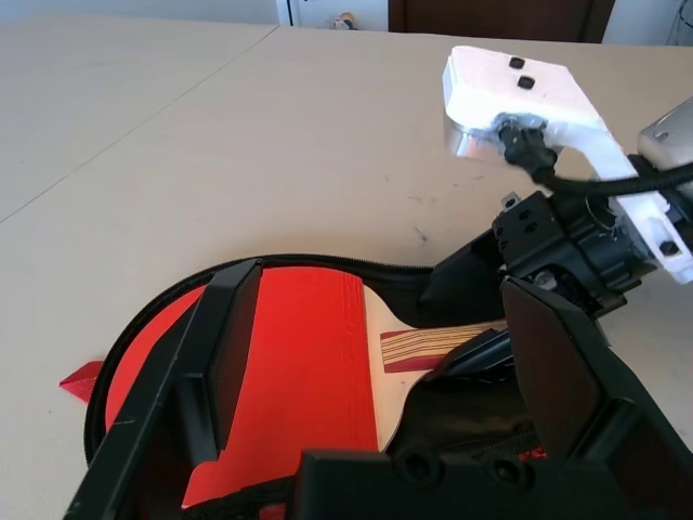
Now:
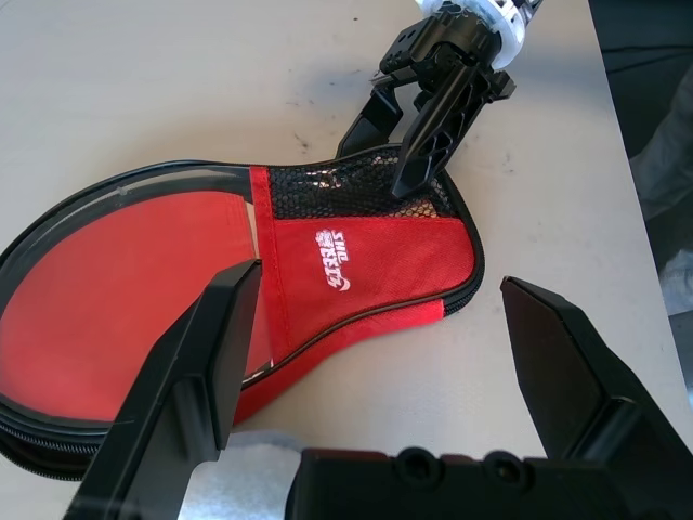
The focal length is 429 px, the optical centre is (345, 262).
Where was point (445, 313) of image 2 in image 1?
hidden
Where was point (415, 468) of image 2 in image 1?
on the gripper
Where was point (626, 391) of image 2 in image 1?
on the gripper
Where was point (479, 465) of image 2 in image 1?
on the gripper
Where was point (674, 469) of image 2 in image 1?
on the gripper
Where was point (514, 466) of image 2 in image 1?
on the gripper
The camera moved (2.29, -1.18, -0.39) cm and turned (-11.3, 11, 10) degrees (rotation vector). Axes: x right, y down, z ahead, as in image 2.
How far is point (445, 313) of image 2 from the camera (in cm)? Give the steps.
Same point in image 1: hidden, so can't triangulate
Depth ≈ 24.5 cm
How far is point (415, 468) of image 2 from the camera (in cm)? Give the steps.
Same point in image 1: it moves with the camera, so can't triangulate
Depth ≈ 6.2 cm
